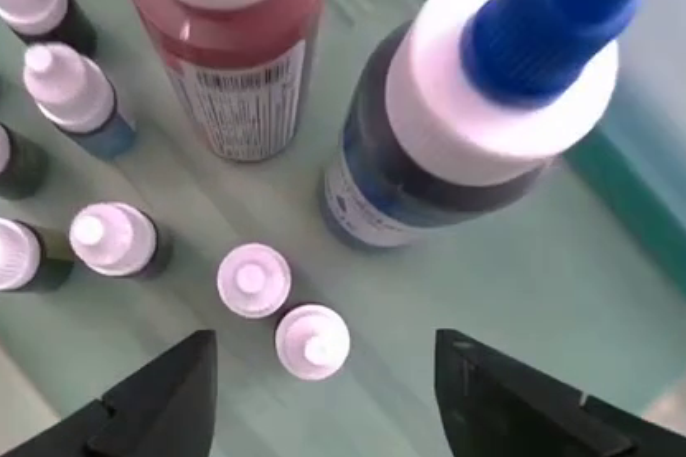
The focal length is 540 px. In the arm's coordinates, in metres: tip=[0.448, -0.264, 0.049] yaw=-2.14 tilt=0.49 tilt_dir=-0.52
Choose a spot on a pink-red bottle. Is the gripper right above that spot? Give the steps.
Pink-red bottle: at (230, 10)
Spot straight below the gripper: (328, 348)
Error right in the picture ≈ -0.018 m
Error up in the picture ≈ 0.055 m
Picture right, in the arm's axes = (cos(yaw), sin(yaw)) = (cos(-2.14), sin(-2.14)) = (-0.539, -0.842)
Picture up, in the arm's axes = (-sin(yaw), cos(yaw)) = (0.842, -0.539)
Move = error right · picture right + error up · picture up = -0.018 · (-0.539, -0.842) + 0.055 · (0.842, -0.539) = (0.056, -0.014) m
Goal = tip + move = (0.448, -0.264) + (0.056, -0.014) = (0.504, -0.278) m
Length of the move = √(0.056² + (-0.014)²) = 0.058 m
Lined up (within 0.02 m)? 0.058 ≥ 0.02, so no
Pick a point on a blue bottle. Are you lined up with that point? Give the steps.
Blue bottle: at (487, 84)
Spot straight below the gripper: (328, 348)
Error right in the picture ≈ 0.016 m
Error up in the picture ≈ 0.035 m
Picture right, in the arm's axes = (cos(yaw), sin(yaw)) = (cos(-2.14), sin(-2.14)) = (-0.539, -0.842)
Picture up, in the arm's axes = (-sin(yaw), cos(yaw)) = (0.842, -0.539)
Move = error right · picture right + error up · picture up = 0.016 · (-0.539, -0.842) + 0.035 · (0.842, -0.539) = (0.021, -0.032) m
Goal = tip + move = (0.448, -0.264) + (0.021, -0.032) = (0.469, -0.296) m
Length of the move = √(0.021² + (-0.032)²) = 0.038 m
Lined up (within 0.02 m)? 0.038 ≥ 0.02, so no
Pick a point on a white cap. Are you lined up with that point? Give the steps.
White cap: at (256, 268)
Spot straight below the gripper: (328, 348)
Error right in the picture ≈ -0.017 m
Error up in the picture ≈ 0.019 m
Picture right, in the arm's axes = (cos(yaw), sin(yaw)) = (cos(-2.14), sin(-2.14)) = (-0.539, -0.842)
Picture up, in the arm's axes = (-sin(yaw), cos(yaw)) = (0.842, -0.539)
Move = error right · picture right + error up · picture up = -0.017 · (-0.539, -0.842) + 0.019 · (0.842, -0.539) = (0.025, 0.004) m
Goal = tip + move = (0.448, -0.264) + (0.025, 0.004) = (0.473, -0.260) m
Length of the move = √(0.025² + 0.004²) = 0.025 m
Lined up (within 0.02 m)? 0.025 ≥ 0.02, so no
